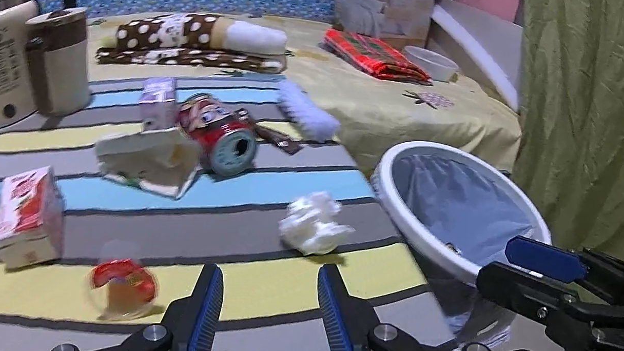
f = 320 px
Input: Would the white round bin at (440, 265) appear on the right or left if this photo were shown mirrored?
Output: left
Input: On which side should I place a label so it stays clear of the cardboard box at (26, 223), right or left?
Output: right
